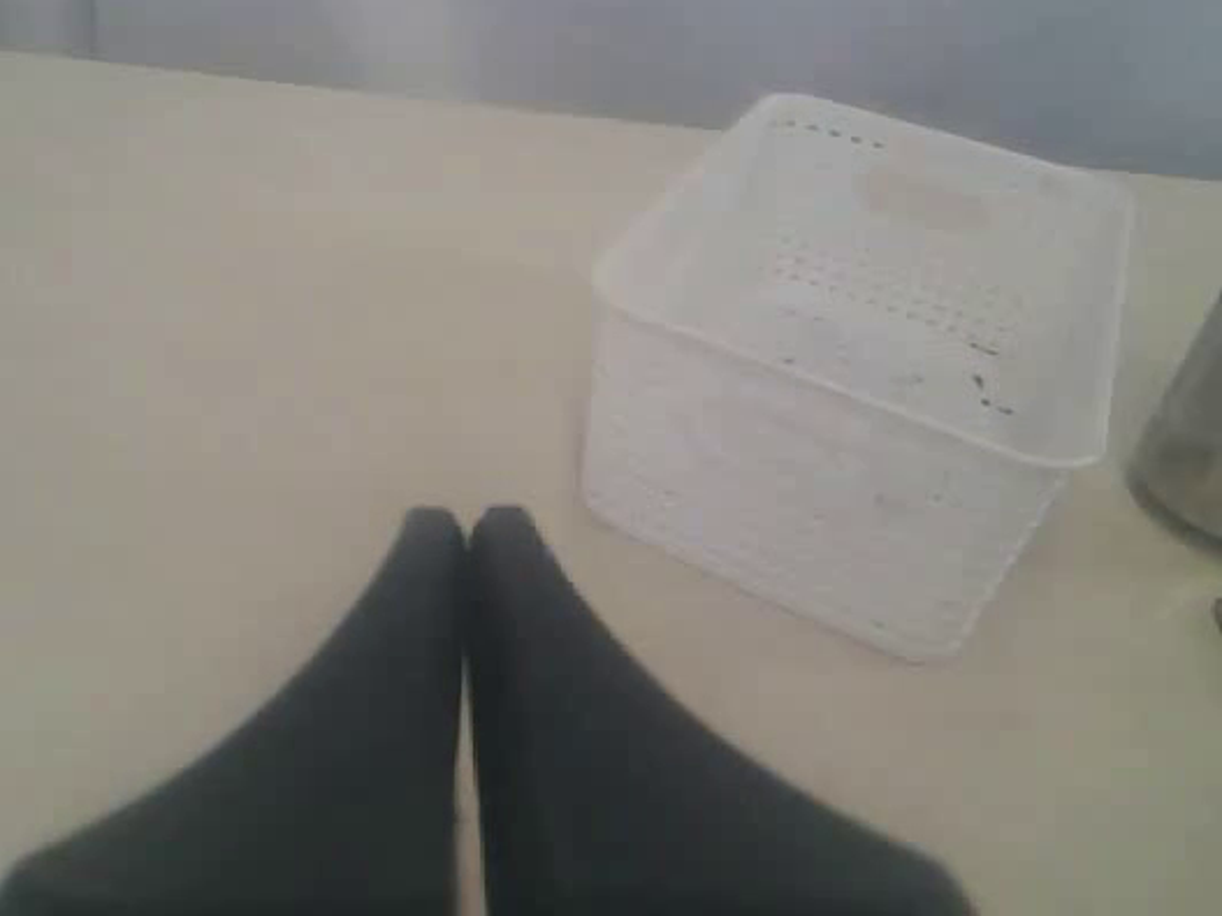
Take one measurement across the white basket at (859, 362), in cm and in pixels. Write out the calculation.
Real size: about 13.4 cm
Opposite edges: (598, 307), (1103, 443)
Size in pixels = sqrt((1103 - 598)^2 + (443 - 307)^2) = 523 px
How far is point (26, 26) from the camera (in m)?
0.830
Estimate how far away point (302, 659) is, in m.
0.326
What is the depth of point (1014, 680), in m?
0.345
